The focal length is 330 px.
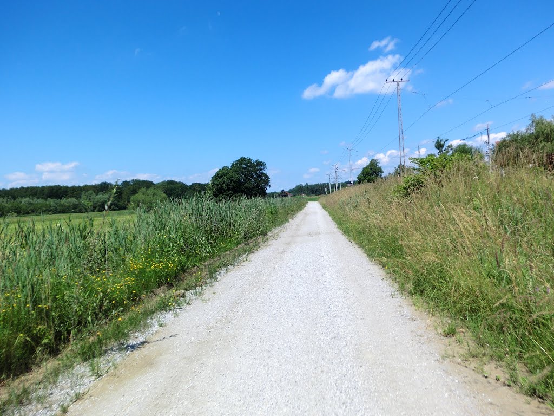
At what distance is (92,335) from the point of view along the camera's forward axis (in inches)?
177

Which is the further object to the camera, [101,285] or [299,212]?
[299,212]

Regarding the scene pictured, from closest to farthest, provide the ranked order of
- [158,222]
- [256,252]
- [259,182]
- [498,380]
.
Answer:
[498,380], [158,222], [256,252], [259,182]

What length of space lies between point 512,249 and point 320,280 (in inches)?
142

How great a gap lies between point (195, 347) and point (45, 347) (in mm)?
1890

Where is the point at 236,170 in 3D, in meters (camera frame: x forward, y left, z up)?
(48.62, 5.97, 5.42)

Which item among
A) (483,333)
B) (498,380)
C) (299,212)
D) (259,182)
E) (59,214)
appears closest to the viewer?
(498,380)

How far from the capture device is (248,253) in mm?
11484

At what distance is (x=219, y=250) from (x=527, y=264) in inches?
352

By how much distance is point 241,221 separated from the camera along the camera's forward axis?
49.6ft

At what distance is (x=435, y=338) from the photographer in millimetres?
3906

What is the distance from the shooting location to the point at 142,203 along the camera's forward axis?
9.94 metres

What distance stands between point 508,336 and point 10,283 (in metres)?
5.96

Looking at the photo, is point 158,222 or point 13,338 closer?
point 13,338

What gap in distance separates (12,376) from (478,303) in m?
5.39

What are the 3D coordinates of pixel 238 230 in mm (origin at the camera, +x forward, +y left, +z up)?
(14484, 1684, -978)

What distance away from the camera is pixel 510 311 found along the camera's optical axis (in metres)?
3.51

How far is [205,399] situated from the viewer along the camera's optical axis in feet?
9.58

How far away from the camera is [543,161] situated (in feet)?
20.2

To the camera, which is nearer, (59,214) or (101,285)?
(101,285)

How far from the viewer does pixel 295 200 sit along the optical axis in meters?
56.5

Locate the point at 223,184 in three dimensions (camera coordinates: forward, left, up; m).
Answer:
(44.78, 7.17, 3.17)

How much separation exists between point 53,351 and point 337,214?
2353 centimetres
